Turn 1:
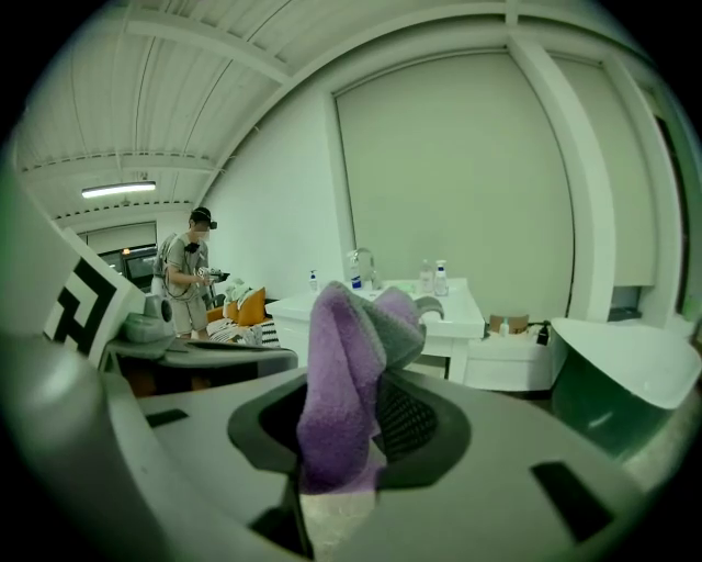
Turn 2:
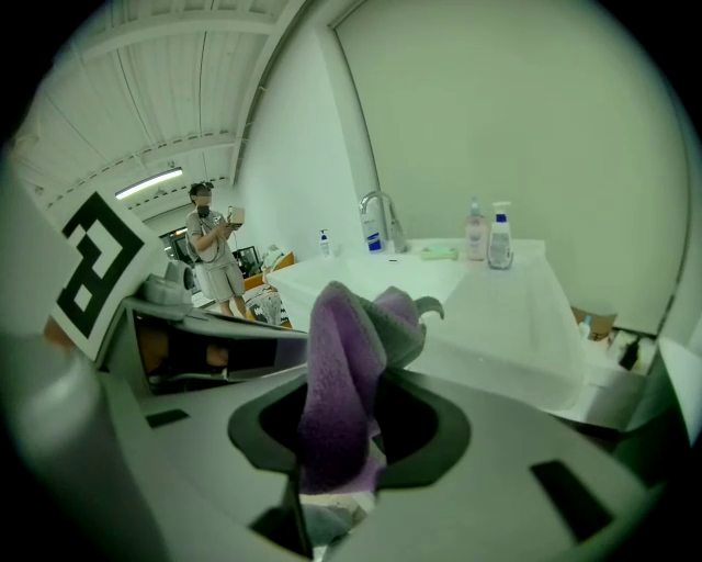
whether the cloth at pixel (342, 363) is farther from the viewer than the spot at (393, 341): no
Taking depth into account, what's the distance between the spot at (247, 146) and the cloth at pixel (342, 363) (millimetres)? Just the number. 3228
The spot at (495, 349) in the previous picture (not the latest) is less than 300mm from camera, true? no
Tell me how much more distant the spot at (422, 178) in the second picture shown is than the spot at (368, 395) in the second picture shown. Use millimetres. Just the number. 609
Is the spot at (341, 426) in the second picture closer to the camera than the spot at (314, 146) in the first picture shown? yes
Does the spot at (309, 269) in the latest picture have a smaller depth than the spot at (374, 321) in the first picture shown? no
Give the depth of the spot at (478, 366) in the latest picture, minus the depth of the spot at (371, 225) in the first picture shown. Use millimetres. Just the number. -1035
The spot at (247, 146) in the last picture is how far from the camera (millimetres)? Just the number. 1859
